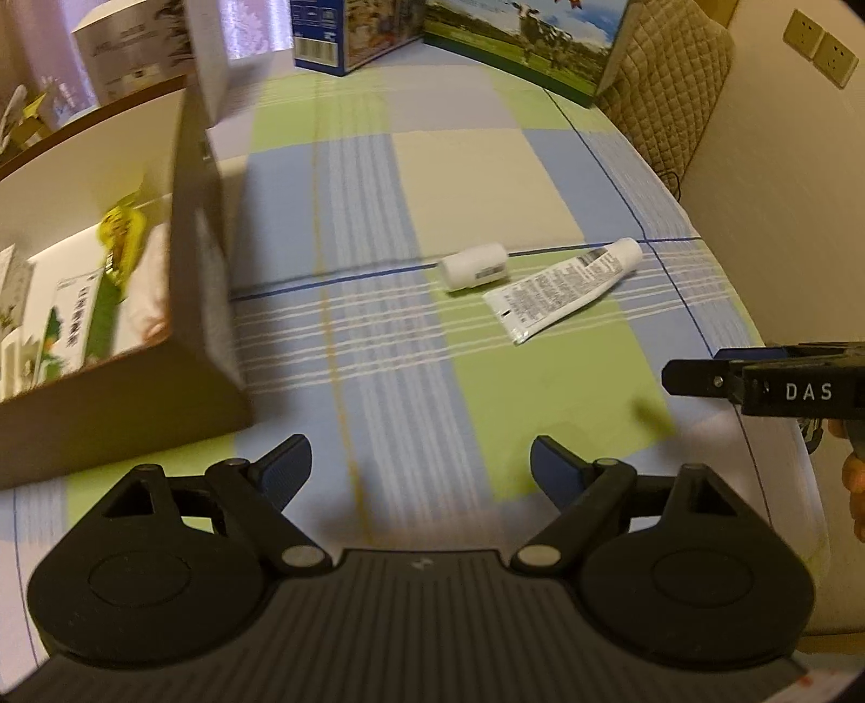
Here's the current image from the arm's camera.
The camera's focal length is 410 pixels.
true width of the small white bottle (centimeters) ... 2.6
the small white bottle longest visible dimension (centimeters) ... 4.8
nearer of the open brown cardboard box and the white squeeze tube ... open brown cardboard box
d(the white squeeze tube at [562, 289], the small white bottle at [474, 267]) (centimeters) ... 6.9
